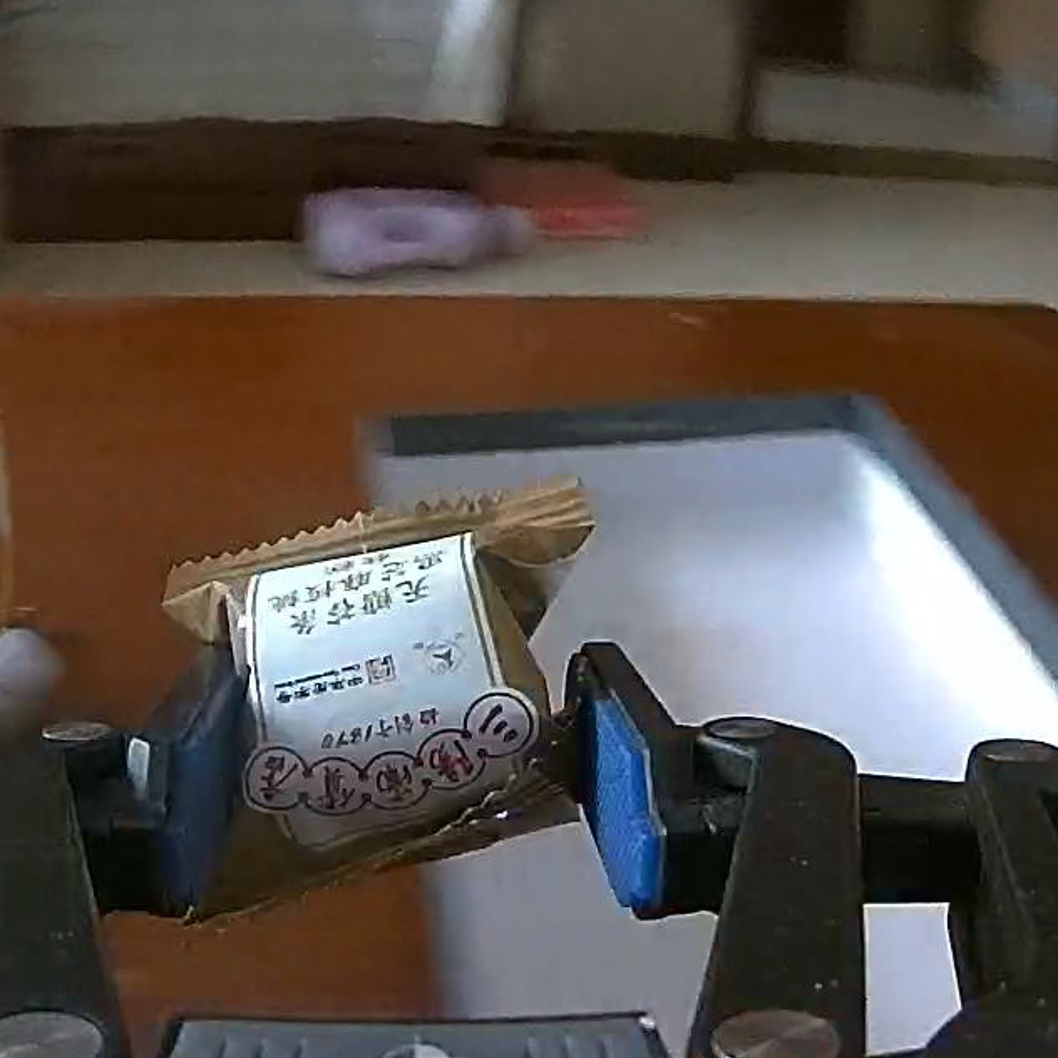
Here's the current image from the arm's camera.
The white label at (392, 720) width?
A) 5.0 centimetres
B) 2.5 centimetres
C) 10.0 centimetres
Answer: B
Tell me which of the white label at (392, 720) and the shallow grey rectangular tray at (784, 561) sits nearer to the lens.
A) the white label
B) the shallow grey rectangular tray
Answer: A
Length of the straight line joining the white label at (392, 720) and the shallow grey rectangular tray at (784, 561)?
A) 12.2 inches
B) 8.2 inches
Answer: A
